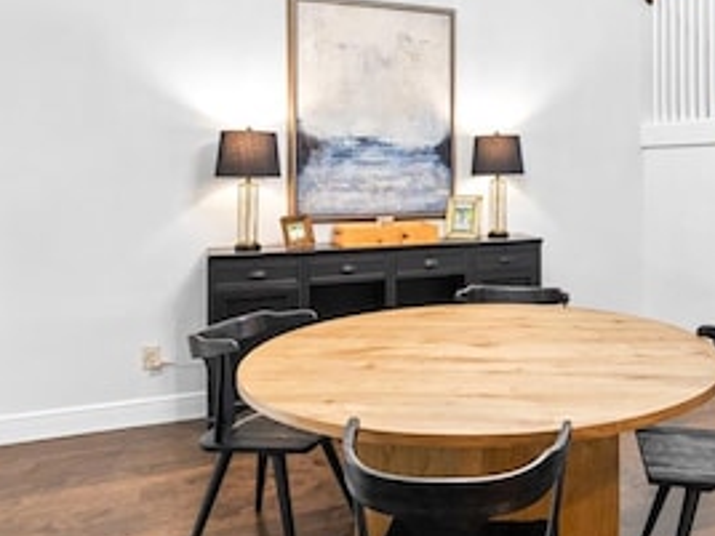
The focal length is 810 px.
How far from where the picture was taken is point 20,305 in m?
4.46

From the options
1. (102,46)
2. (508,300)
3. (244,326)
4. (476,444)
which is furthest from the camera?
(102,46)

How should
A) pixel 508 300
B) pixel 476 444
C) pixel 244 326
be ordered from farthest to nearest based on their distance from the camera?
pixel 508 300 → pixel 244 326 → pixel 476 444

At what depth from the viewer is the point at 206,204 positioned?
4.60 metres

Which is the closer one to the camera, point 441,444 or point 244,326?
point 441,444

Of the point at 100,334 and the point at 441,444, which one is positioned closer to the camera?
the point at 441,444

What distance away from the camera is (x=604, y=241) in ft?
16.9

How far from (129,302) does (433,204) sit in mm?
1697

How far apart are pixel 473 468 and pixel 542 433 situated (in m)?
0.57

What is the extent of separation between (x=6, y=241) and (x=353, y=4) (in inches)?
83.9

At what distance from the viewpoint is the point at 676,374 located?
85.3 inches

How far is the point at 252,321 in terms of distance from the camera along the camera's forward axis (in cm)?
315

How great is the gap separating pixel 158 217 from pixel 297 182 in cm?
72

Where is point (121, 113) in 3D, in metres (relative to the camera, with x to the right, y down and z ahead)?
(-1.17, -0.82, 4.45)

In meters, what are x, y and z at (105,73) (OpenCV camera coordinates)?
(-1.25, -1.02, 4.40)

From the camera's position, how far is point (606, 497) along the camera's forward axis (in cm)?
258

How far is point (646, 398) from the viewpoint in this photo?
1.98 meters

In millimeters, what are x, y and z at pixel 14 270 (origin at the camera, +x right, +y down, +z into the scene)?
(-1617, -22, 4442)

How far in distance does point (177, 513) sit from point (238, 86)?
2200 mm

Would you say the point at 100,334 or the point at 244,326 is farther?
the point at 100,334

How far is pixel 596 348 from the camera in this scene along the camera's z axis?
250cm

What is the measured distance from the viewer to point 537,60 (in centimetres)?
494

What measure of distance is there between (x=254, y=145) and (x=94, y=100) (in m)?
0.85
